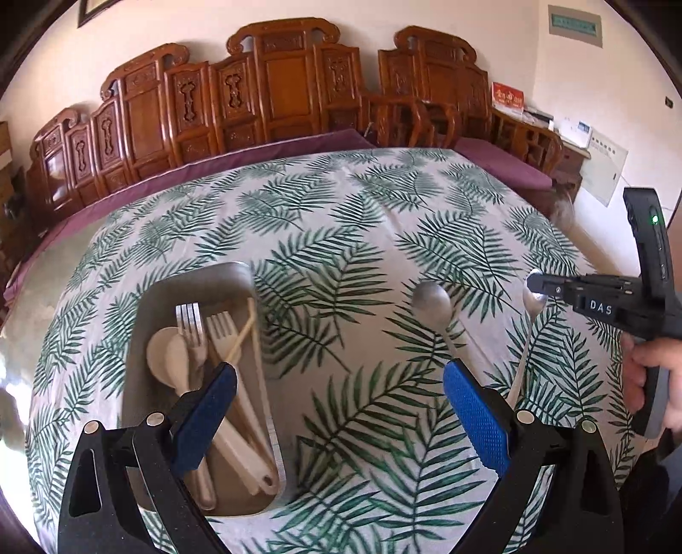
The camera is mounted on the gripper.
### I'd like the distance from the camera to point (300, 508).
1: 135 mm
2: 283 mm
1: 135 mm

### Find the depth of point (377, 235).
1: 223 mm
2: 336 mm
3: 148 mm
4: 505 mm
2: 336 mm

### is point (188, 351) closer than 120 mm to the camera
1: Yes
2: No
2: No

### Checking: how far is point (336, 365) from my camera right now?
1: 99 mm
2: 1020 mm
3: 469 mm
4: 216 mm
4: 216 mm

